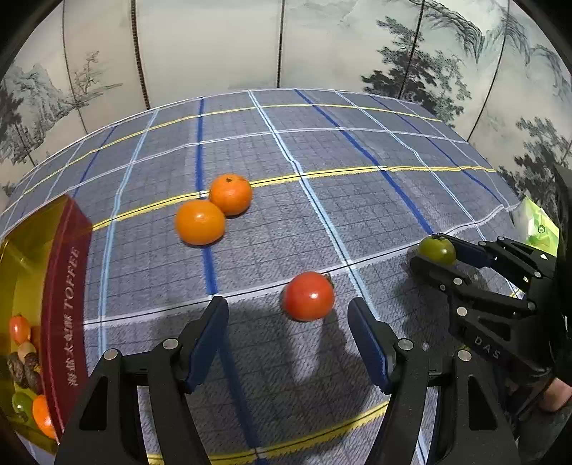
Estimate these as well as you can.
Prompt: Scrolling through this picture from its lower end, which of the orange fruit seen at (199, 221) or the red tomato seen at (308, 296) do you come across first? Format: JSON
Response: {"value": "the red tomato"}

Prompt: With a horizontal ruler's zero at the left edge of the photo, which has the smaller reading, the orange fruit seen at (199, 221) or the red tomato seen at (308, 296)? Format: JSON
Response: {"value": "the orange fruit"}

